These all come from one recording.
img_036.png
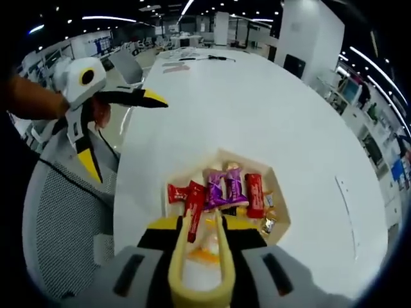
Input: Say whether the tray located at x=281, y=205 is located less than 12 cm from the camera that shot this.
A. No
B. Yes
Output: A. No
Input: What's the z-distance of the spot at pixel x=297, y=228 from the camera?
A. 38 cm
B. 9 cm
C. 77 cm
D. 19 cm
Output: D. 19 cm
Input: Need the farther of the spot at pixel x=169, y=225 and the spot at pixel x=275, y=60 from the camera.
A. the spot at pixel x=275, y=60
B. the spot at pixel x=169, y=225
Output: A. the spot at pixel x=275, y=60
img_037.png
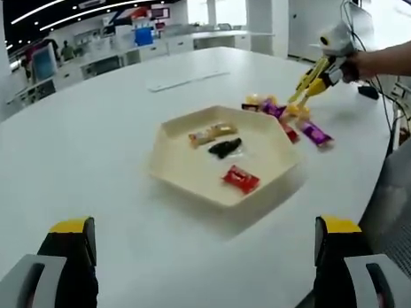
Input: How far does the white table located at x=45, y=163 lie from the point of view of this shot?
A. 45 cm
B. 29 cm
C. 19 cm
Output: B. 29 cm
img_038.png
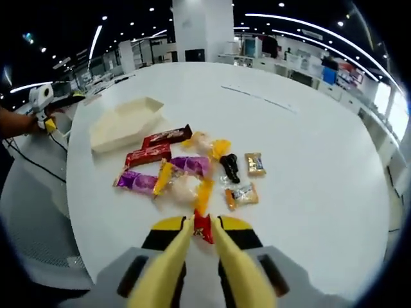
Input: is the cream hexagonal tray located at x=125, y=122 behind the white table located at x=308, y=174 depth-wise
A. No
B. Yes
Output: B. Yes
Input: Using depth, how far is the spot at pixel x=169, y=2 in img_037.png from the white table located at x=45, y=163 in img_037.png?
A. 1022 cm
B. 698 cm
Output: B. 698 cm
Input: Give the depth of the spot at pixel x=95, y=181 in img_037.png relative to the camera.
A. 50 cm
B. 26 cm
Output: B. 26 cm
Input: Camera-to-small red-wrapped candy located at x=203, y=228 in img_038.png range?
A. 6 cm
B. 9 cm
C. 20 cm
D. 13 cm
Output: D. 13 cm
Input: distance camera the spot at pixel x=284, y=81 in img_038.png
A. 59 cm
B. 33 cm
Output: A. 59 cm
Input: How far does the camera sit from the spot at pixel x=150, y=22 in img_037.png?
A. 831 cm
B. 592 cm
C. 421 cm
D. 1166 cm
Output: C. 421 cm
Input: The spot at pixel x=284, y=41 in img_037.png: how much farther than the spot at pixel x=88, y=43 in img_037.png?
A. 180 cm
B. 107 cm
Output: A. 180 cm
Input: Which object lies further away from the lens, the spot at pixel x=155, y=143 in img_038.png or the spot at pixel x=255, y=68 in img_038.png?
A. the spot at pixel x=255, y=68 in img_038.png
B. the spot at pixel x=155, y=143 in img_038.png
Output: A. the spot at pixel x=255, y=68 in img_038.png
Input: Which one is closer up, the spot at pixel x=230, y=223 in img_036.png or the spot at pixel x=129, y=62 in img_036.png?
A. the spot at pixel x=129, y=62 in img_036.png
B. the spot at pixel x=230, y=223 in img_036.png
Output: B. the spot at pixel x=230, y=223 in img_036.png
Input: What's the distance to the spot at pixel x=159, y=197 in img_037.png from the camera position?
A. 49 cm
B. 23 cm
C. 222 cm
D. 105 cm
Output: B. 23 cm
